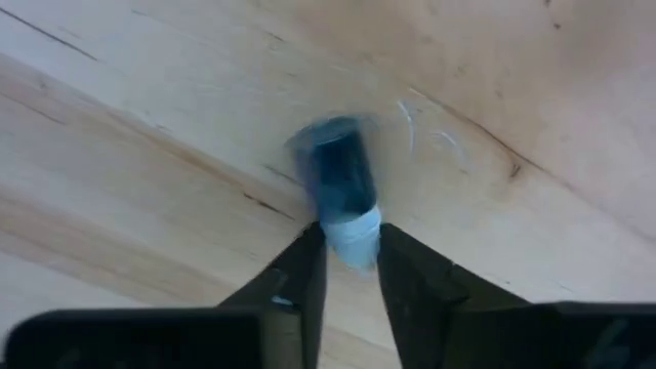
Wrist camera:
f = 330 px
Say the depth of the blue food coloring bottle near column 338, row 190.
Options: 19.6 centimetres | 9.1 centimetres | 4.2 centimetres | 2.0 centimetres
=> 9.1 centimetres
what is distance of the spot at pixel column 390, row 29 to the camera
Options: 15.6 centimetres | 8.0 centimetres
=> 8.0 centimetres
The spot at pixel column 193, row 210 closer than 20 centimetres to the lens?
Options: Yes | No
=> Yes
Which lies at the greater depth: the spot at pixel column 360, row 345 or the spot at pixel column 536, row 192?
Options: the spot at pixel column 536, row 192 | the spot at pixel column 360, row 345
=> the spot at pixel column 360, row 345
